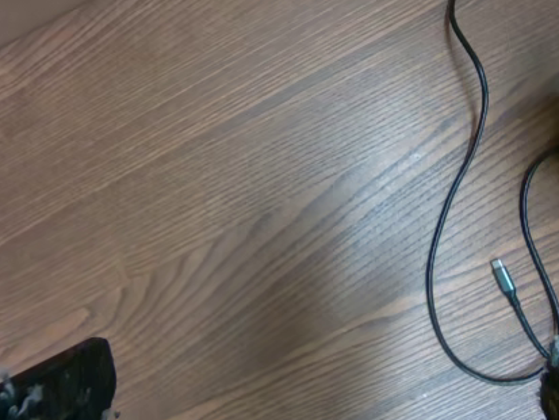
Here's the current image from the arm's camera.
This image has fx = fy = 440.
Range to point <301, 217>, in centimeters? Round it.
Estimated at 39cm.

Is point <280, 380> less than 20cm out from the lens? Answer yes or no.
No.

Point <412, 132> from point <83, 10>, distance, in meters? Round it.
Roughly 0.33m in a straight line.

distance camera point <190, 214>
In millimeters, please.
Roughly 408mm from the viewpoint.

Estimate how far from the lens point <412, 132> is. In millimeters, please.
Looks like 379mm.

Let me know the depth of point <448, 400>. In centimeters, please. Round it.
Around 36cm.

